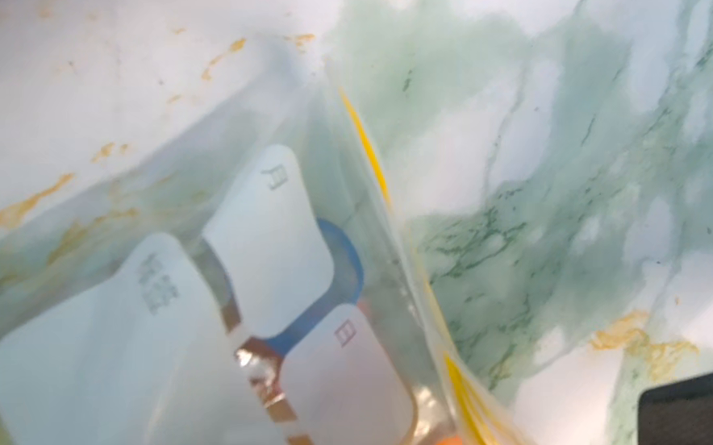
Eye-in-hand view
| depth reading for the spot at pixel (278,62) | 11.0 centimetres |
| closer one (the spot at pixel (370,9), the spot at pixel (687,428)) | the spot at pixel (687,428) |
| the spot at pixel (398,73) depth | 11.8 centimetres |
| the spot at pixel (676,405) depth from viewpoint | 9.3 centimetres |
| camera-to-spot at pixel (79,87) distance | 10.2 centimetres |
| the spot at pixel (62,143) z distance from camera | 10.2 centimetres |
